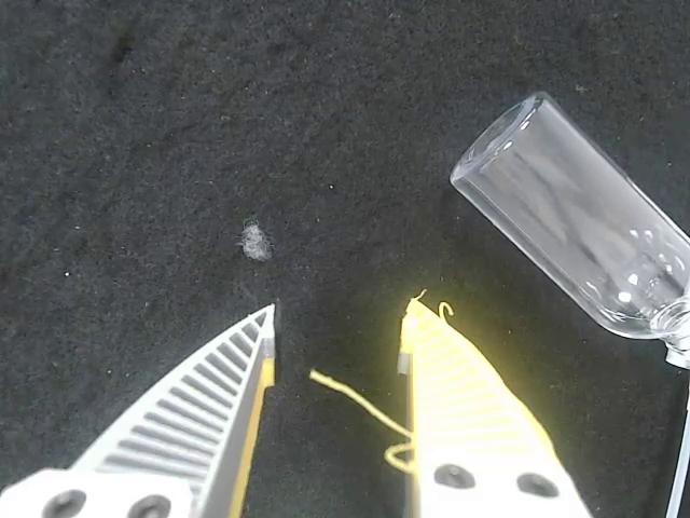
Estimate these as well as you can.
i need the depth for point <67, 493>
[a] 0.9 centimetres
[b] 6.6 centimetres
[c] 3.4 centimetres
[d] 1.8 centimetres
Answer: b
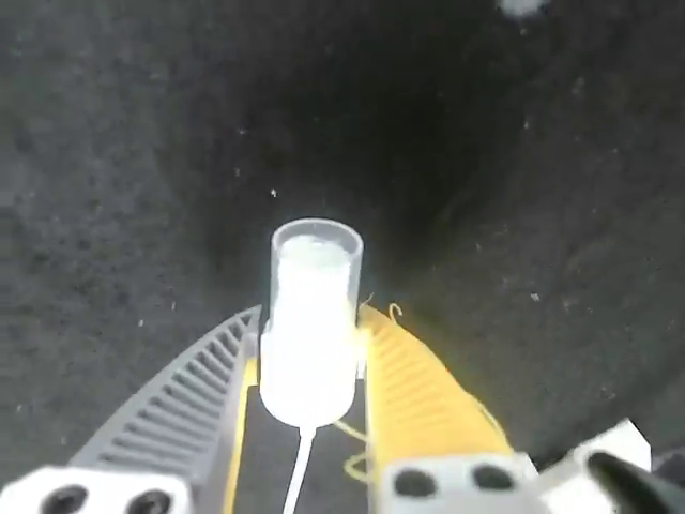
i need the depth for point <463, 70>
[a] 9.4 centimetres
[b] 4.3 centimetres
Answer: a
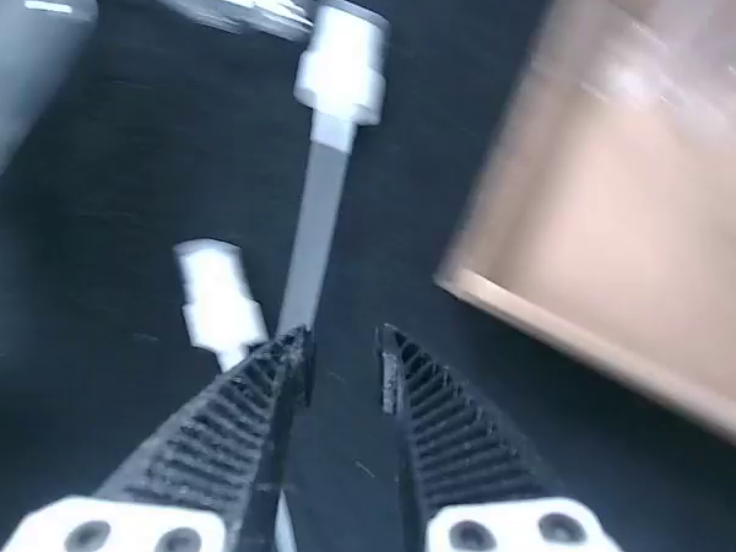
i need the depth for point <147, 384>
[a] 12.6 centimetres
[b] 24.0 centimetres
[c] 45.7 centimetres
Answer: b
